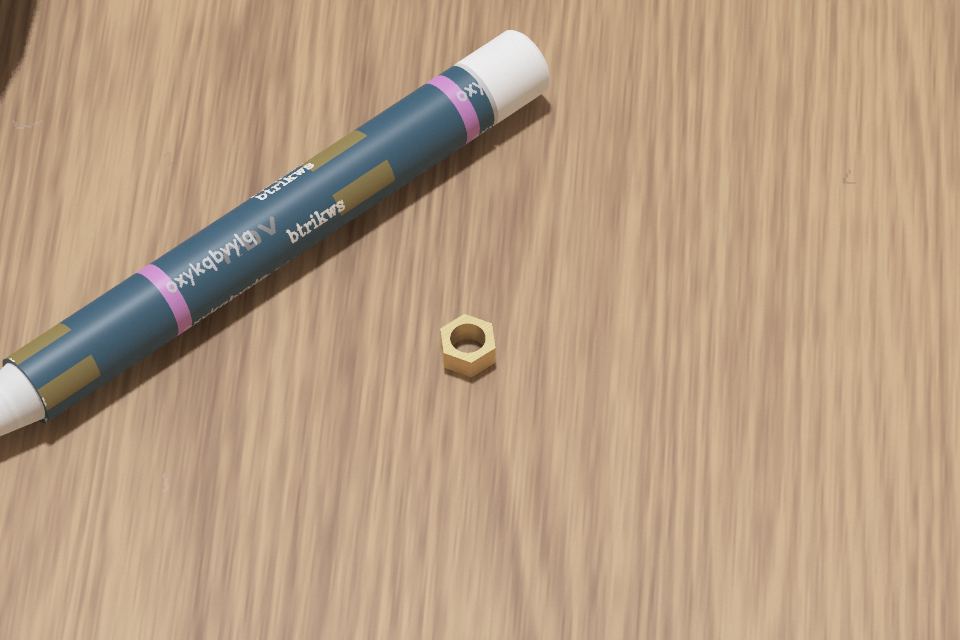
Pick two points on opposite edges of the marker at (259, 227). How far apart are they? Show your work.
Physical span: about 1.4 cm
Endpoints: (243, 202), (284, 264)
Span in the image = sqrt((284 - 243)^2 + (264 - 202)^2) = 74 px
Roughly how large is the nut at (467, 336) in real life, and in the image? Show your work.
Physical span: about 1.2 cm
Endpoints: (466, 315), (469, 376)
Span in the image = sqrt((469 - 466)^2 + (376 - 315)^2) = 61 px
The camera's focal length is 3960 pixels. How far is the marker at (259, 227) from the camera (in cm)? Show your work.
Distance = focal length * physical span / span in the image = 3960 * 1.4 / 74 = 74.9 cm
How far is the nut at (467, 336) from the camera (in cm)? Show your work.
Distance = focal length * physical span / span in the image = 3960 * 1.2 / 61 = 77.9 cm
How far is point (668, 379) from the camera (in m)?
0.734
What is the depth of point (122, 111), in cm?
77.1
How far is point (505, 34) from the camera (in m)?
0.765
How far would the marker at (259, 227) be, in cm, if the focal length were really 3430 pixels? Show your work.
Distance = focal length * physical span / span in the image = 3430 * 1.4 / 74 = 64.9 cm
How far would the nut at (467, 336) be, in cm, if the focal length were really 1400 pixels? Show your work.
Distance = focal length * physical span / span in the image = 1400 * 1.2 / 61 = 27.5 cm
